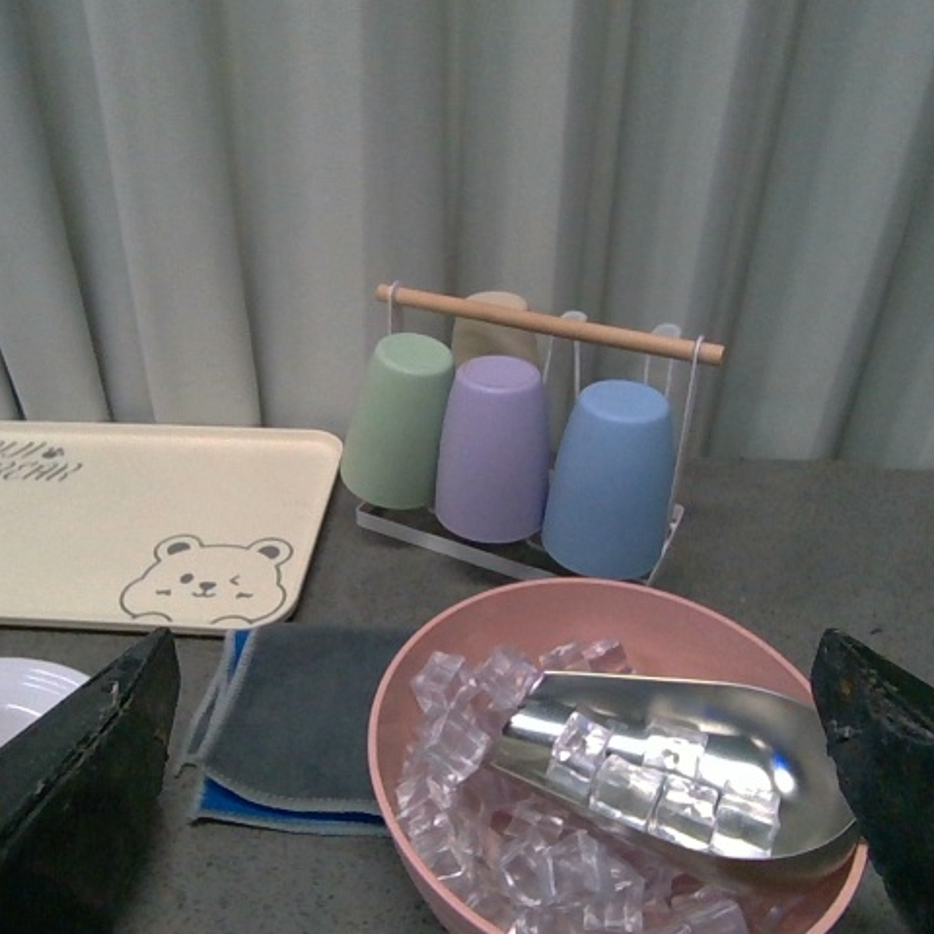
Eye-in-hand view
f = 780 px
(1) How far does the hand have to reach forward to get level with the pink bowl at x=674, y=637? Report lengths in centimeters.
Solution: approx. 22.3 cm
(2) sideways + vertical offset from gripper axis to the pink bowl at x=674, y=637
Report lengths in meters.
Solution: right: 0.122 m; down: 0.197 m
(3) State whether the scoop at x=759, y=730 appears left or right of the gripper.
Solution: right
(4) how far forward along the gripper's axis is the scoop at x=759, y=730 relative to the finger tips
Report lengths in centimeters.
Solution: approx. 14.7 cm
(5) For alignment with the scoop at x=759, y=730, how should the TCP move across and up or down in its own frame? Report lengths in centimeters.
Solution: right: 13.3 cm; down: 18.0 cm
